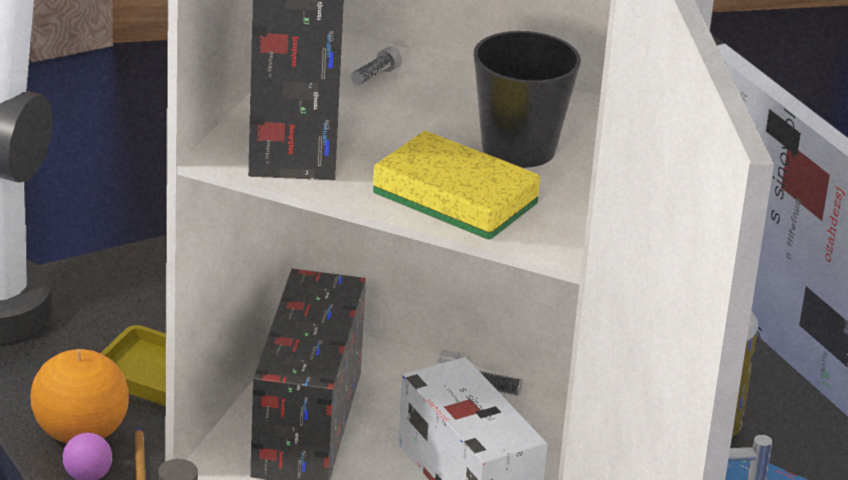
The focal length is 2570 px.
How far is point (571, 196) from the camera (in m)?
1.931
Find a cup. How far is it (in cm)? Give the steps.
Position in the image: (523, 94)
Opposite edges: (498, 158), (534, 32)
Apparent size = sqrt((534 - 498)^2 + (158 - 32)^2) = 131 px
Actual size: about 10.3 cm
Distance from the camera = focal length * actual size / apparent size = 2570 * 10.3 / 131 = 202.1 cm
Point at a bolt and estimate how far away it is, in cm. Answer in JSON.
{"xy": [378, 65], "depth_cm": 205.8}
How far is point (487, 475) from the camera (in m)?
2.023
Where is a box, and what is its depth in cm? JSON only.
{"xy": [307, 377], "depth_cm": 204.7}
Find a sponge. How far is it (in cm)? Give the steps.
Position in the image: (456, 184)
Opposite edges: (385, 157), (525, 212)
Apparent size = sqrt((525 - 385)^2 + (212 - 157)^2) = 150 px
Actual size: about 11.3 cm
Distance from the camera = focal length * actual size / apparent size = 2570 * 11.3 / 150 = 193.6 cm
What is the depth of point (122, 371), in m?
2.217
